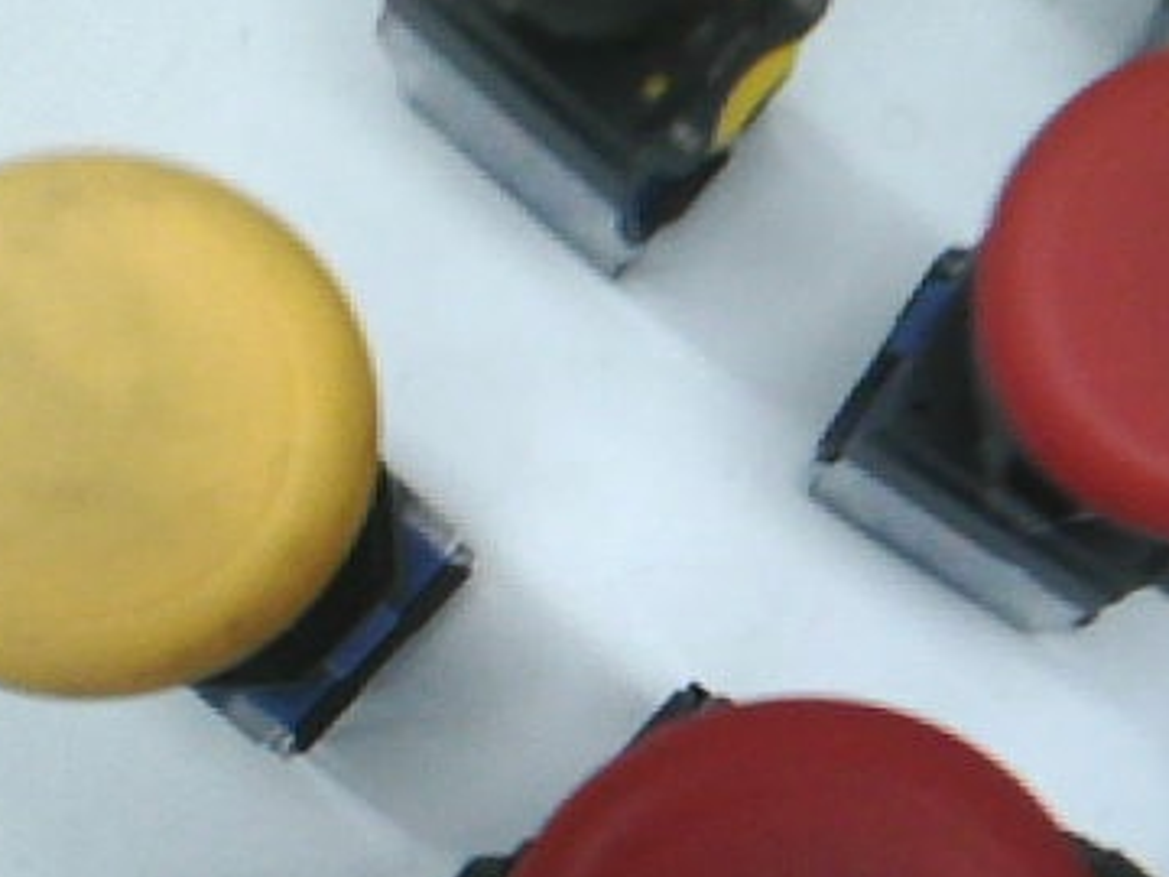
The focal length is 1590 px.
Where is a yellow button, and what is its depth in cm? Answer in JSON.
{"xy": [92, 394], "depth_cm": 11.0}
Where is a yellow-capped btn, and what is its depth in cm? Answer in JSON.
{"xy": [592, 37], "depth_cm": 14.8}
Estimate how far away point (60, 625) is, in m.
0.11
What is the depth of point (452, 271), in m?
0.19
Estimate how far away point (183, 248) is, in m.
0.11
